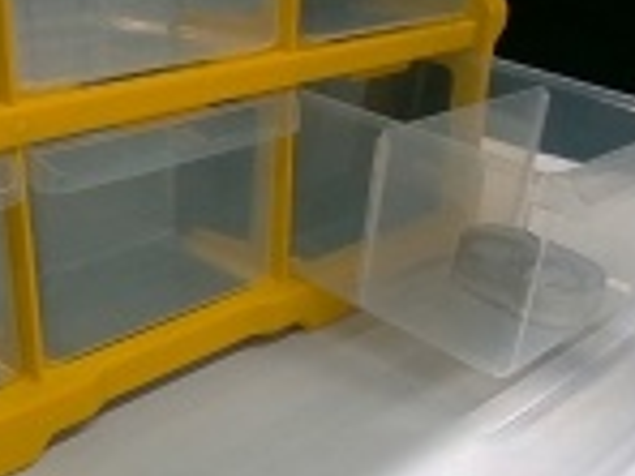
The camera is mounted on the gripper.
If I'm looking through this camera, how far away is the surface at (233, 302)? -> 37.0cm
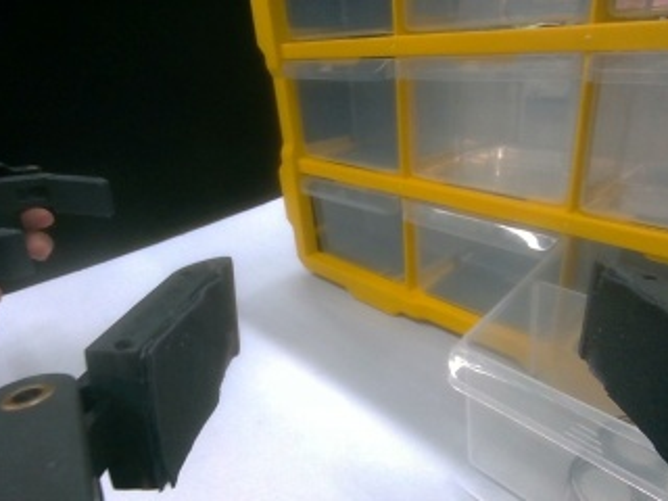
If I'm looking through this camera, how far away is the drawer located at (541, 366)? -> 24.5cm
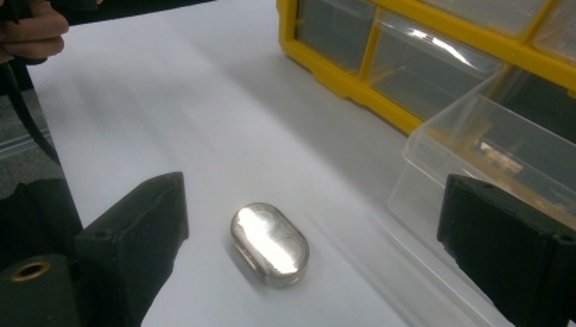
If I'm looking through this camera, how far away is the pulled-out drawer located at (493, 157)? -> 21.5cm
